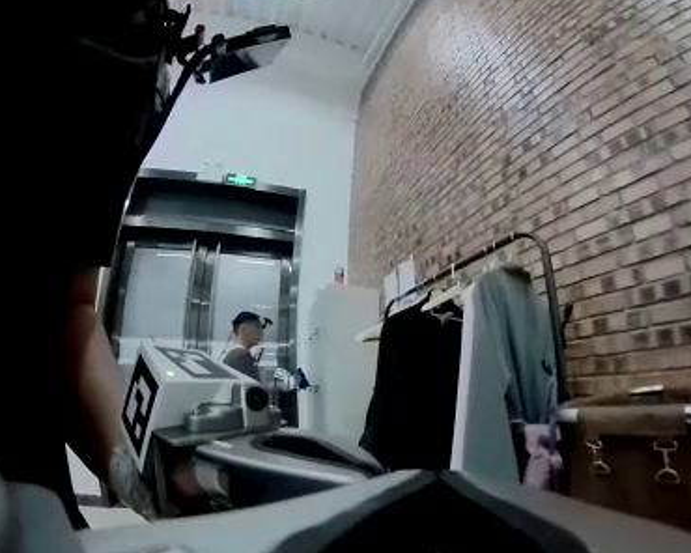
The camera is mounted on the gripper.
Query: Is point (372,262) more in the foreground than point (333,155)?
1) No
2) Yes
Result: 2
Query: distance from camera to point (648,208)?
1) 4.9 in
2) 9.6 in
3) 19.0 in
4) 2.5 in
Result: 3
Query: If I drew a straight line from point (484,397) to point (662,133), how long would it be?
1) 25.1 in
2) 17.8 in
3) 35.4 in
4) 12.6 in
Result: 3
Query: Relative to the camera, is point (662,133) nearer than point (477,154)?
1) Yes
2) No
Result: 1
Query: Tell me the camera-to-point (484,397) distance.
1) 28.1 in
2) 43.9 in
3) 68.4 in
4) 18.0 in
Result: 4
